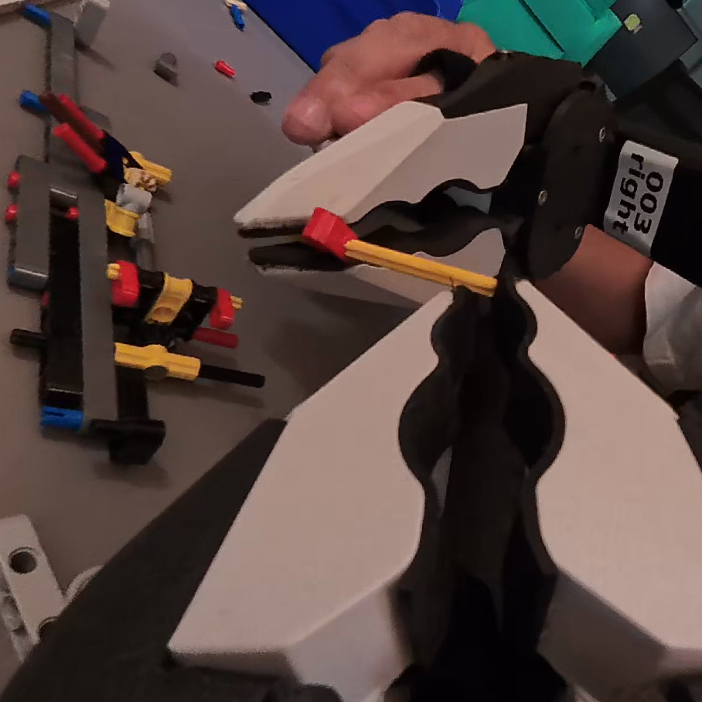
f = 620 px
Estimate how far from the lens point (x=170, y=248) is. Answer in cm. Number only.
25.4
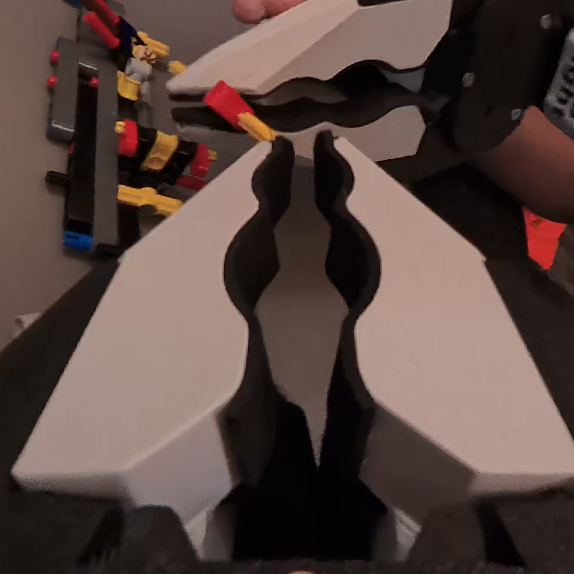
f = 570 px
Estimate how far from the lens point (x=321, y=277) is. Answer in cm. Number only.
26.6
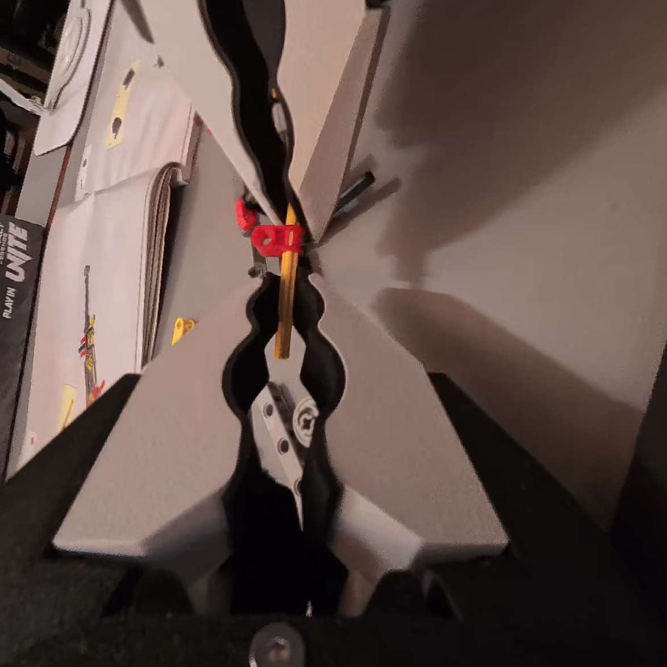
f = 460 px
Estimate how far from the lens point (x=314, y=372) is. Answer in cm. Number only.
11.1
